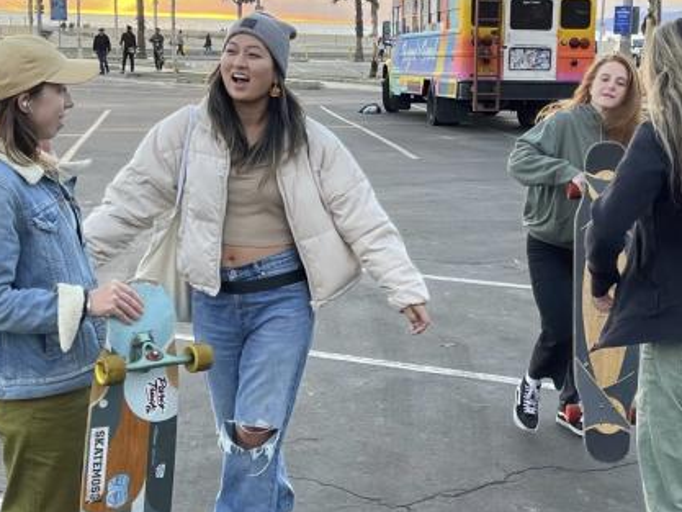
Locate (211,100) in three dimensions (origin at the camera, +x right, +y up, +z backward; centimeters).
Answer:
(-42, 50, -361)

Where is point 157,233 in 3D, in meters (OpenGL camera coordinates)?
(-0.63, 0.08, -3.83)

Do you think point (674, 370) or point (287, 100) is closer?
point (674, 370)

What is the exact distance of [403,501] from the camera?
4566 millimetres

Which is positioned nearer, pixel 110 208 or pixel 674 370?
pixel 674 370

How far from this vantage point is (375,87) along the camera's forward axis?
1594 inches

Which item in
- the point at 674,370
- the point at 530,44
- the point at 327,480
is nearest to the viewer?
the point at 674,370

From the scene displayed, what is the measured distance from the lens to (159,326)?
3.00 meters

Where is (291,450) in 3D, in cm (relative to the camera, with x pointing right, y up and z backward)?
(-22, -89, -509)

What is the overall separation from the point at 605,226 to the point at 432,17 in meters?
21.0

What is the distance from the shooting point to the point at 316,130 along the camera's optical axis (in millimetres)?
3821

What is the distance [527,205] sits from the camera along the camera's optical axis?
5415 millimetres

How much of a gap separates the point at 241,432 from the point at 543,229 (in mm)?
2160

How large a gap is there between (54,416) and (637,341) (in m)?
1.59

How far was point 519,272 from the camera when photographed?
898 centimetres

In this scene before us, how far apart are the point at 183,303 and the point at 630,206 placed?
62.8 inches

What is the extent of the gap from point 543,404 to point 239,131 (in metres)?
2.83

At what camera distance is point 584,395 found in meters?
4.95

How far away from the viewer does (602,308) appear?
3418 millimetres

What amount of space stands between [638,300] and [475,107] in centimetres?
1830

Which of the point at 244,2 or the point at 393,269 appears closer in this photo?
the point at 393,269

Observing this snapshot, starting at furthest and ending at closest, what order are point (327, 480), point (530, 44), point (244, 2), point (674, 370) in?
1. point (244, 2)
2. point (530, 44)
3. point (327, 480)
4. point (674, 370)

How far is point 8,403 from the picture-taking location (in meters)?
3.06
